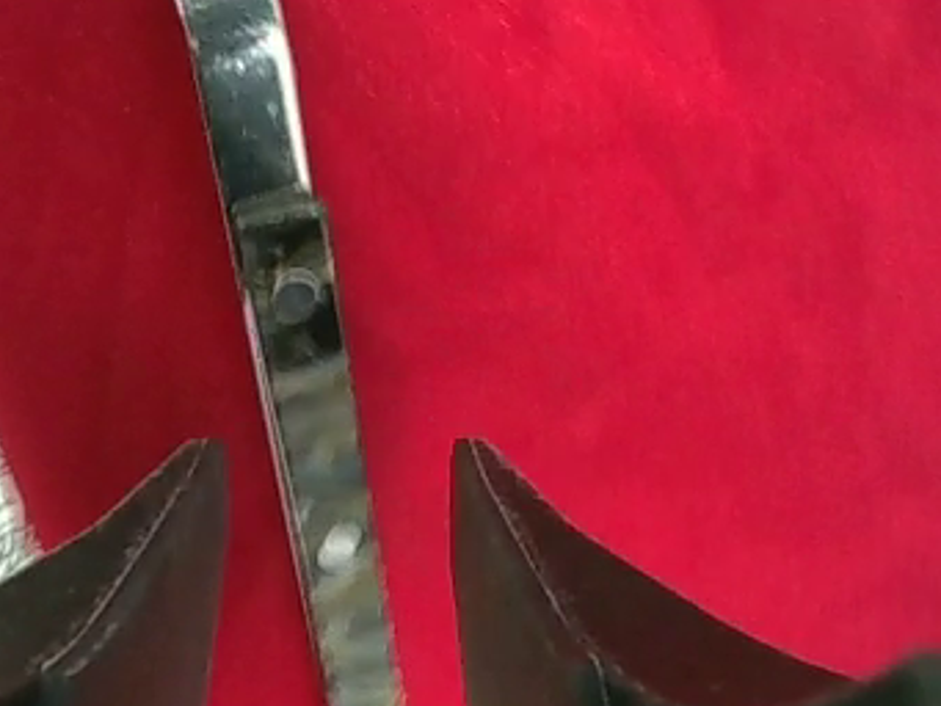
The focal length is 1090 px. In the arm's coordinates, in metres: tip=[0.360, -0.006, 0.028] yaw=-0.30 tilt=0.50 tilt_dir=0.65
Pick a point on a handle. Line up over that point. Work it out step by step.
Handle: pixel (304, 423)
Spot straight below the gripper: (323, 439)
Offset right in the picture ~ -0.003 m
Offset up in the picture ~ 0.003 m
Picture right, in the arm's axes = (cos(yaw), sin(yaw)) = (cos(-0.30), sin(-0.30)) = (0.955, -0.296)
Picture up, in the arm's axes = (-sin(yaw), cos(yaw)) = (0.296, 0.955)
Move = offset right * picture right + offset up * picture up = -0.003 * (0.955, -0.296) + 0.003 * (0.296, 0.955) = (-0.002, 0.004) m
Target = tip + move = (0.360, -0.006) + (-0.002, 0.004) = (0.358, -0.002) m
Distance to move = sqrt((-0.002)**2 + 0.004**2) = 0.004 m
Already lined up (within 0.02 m)? 0.004 < 0.02, so yes
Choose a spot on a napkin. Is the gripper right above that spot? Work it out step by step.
Napkin: pixel (787, 64)
Spot straight below the gripper: (323, 439)
Offset right in the picture ~ 0.072 m
Offset up in the picture ~ 0.047 m
Picture right, in the arm's axes = (cos(yaw), sin(yaw)) = (cos(-0.30), sin(-0.30)) = (0.955, -0.296)
Picture up, in the arm's axes = (-sin(yaw), cos(yaw)) = (0.296, 0.955)
Move = offset right * picture right + offset up * picture up = 0.072 * (0.955, -0.296) + 0.047 * (0.296, 0.955) = (0.083, 0.024) m
Target = tip + move = (0.360, -0.006) + (0.083, 0.024) = (0.443, 0.018) m
Distance to move = sqrt(0.083**2 + 0.024**2) = 0.086 m
Lined up (within 0.02 m)? 0.086 >= 0.02, so no
